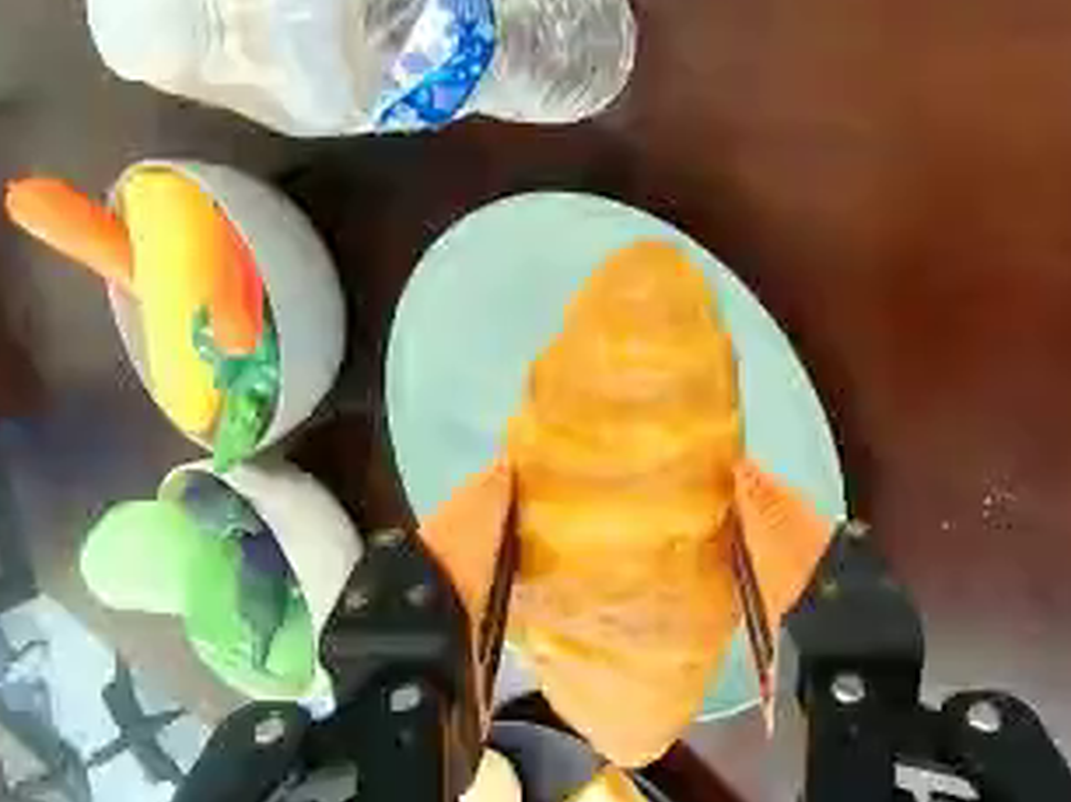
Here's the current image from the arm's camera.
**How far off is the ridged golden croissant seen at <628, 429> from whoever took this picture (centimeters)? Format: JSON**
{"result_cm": 17.3}

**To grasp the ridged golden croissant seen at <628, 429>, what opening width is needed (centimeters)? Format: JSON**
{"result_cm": 4.6}

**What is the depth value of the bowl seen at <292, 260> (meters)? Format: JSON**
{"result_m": 0.419}

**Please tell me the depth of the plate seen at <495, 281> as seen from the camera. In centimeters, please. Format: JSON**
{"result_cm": 38.6}

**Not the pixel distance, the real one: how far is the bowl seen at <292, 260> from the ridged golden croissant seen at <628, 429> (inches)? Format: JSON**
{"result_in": 12.0}

